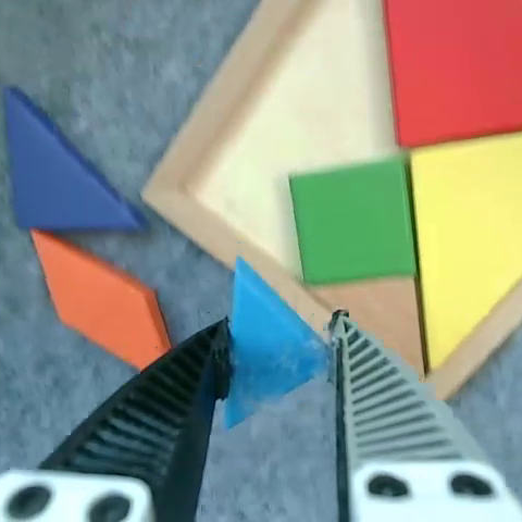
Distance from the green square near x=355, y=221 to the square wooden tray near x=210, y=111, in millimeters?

Close to 58 mm.

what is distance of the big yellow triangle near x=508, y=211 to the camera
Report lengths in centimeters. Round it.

I'd say 14 cm.

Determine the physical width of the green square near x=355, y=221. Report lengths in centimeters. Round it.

I'd put it at 4 cm.

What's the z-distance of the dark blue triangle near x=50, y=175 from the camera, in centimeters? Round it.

Roughly 17 cm.

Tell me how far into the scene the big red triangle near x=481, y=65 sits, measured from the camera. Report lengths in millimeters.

Looks like 140 mm.

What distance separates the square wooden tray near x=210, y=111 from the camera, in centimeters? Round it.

It's roughly 16 cm from the lens.

